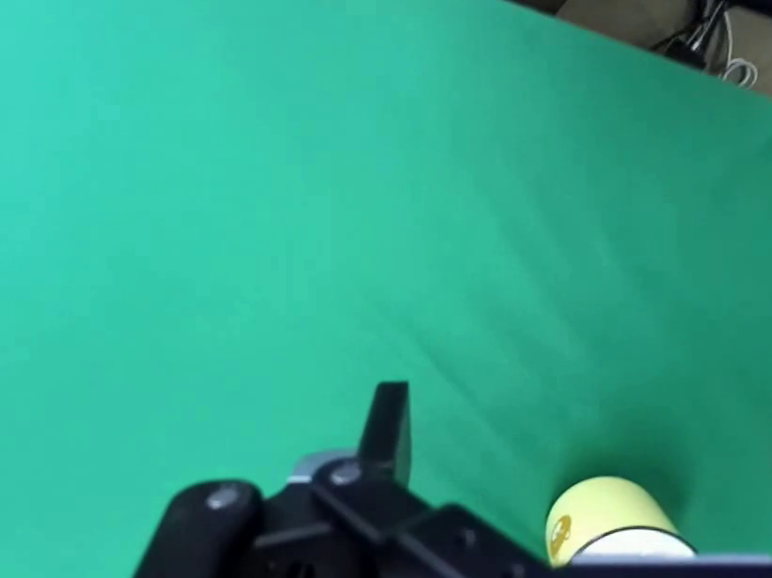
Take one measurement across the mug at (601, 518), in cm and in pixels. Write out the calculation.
True span ≈ 8.3 cm
Endpoints: (546, 523), (666, 514)
Apparent span = √((666 - 546)² + (523 - 514)²) = 120 px
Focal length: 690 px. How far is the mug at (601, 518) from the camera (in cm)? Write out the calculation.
Distance from the camera = focal length × true span / apparent span = 690 × 8.3 / 120 = 47.7 cm
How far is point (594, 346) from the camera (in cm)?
47.8
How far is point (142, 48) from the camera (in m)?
0.425
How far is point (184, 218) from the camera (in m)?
0.448
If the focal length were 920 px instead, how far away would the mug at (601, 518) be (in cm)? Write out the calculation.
Distance from the camera = focal length × true span / apparent span = 920 × 8.3 / 120 = 63.6 cm
